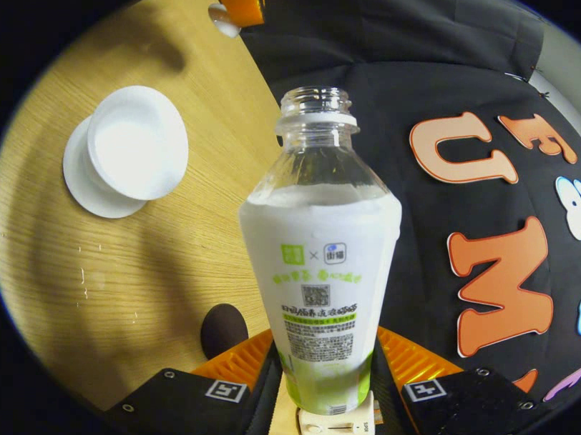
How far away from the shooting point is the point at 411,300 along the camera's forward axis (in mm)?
399

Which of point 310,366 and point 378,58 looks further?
point 378,58

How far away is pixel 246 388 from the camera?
64 mm

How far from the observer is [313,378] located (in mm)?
88

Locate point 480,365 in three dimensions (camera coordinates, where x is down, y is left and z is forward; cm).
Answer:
(37.2, -40.0, 26.2)

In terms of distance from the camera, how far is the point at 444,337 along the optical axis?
1.095 feet

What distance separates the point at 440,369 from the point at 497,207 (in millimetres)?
525

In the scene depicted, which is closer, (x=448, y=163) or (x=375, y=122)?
(x=448, y=163)

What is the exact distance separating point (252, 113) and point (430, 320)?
25.91 inches

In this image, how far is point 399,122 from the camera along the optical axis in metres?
0.55

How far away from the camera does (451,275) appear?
37.5cm

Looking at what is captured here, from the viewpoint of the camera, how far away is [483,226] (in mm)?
374

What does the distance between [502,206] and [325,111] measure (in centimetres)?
55.8

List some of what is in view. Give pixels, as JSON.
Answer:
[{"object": "open teacup", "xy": [137, 143]}, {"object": "uncapped water bottle", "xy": [322, 263]}]

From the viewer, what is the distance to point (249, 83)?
1.712 feet

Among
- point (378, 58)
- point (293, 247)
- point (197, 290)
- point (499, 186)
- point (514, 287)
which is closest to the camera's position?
point (293, 247)

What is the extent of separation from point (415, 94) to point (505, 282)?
65.2 centimetres

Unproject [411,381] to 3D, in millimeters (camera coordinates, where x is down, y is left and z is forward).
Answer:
(77, -46, 60)
